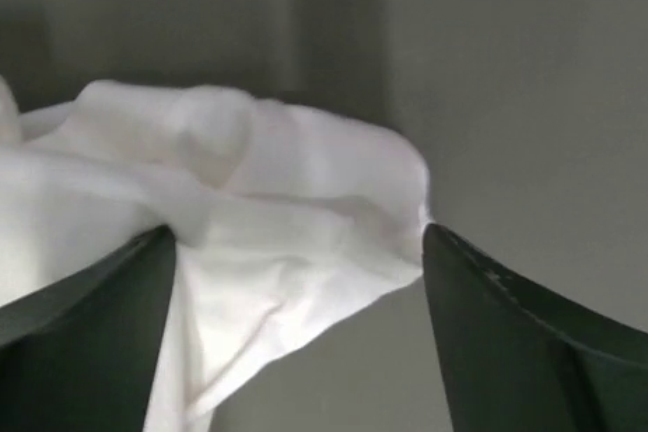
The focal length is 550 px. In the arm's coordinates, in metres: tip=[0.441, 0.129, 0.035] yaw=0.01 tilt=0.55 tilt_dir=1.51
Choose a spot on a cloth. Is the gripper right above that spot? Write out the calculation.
Cloth: pixel (294, 206)
Spot straight below the gripper: (298, 236)
Error right in the image ≈ -0.001 m
Error up in the image ≈ 0.013 m
Image right, in the arm's axes = (cos(yaw), sin(yaw)) = (cos(0.01), sin(0.01)) = (1.000, 0.010)
Image up, in the arm's axes = (-sin(yaw), cos(yaw)) = (-0.010, 1.000)
Move = error right * image right + error up * image up = -0.001 * (1.000, 0.010) + 0.013 * (-0.010, 1.000) = (-0.001, 0.013) m
Target = tip + move = (0.441, 0.129) + (-0.001, 0.013) = (0.440, 0.142) m
Distance to move = sqrt((-0.001)^2 + 0.013^2) = 0.013 m
Lined up (within 0.02 m)? 0.013 < 0.02, so yes
